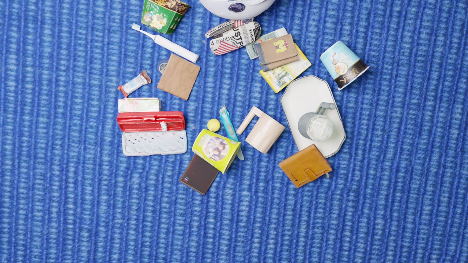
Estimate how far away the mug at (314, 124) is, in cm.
98.8
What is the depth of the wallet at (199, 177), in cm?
107.3
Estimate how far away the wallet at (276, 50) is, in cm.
100.8
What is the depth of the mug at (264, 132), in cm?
104.0
